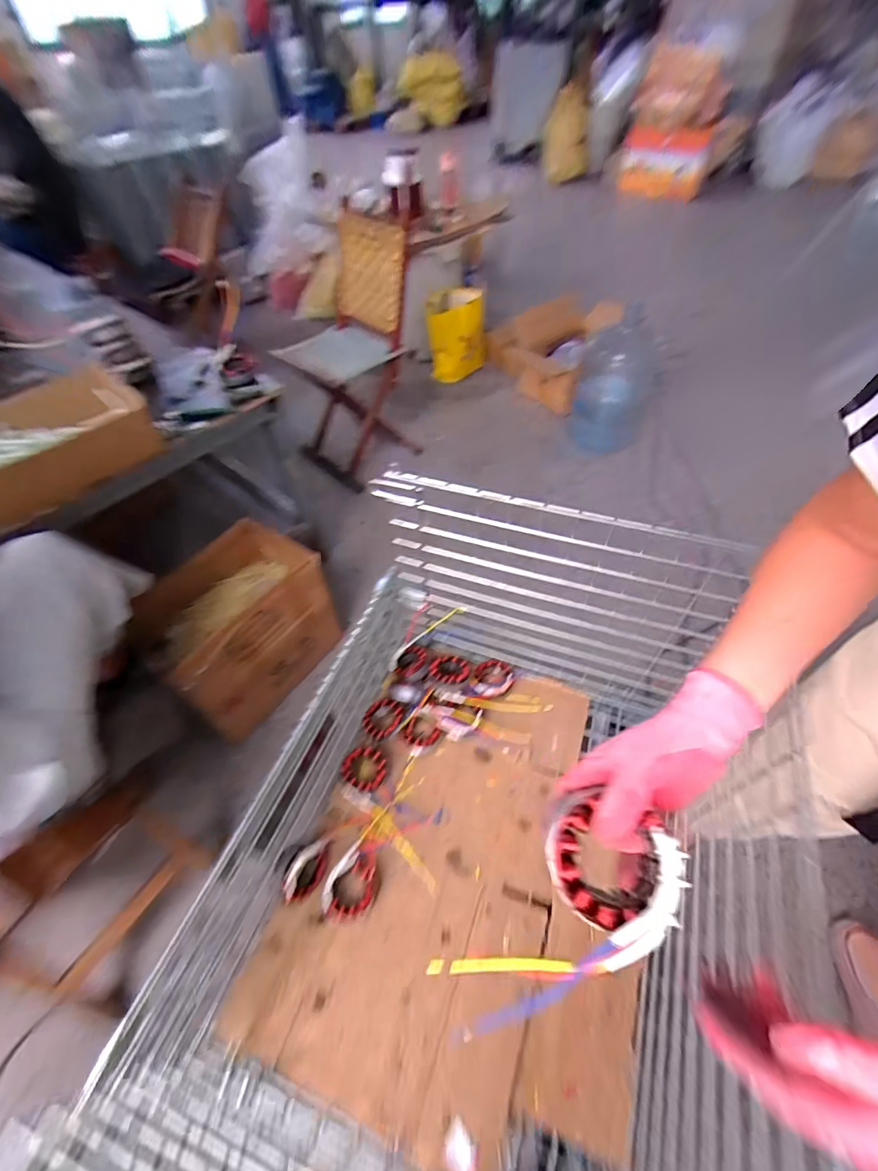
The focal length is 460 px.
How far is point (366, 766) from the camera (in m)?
0.87
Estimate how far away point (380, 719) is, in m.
0.92
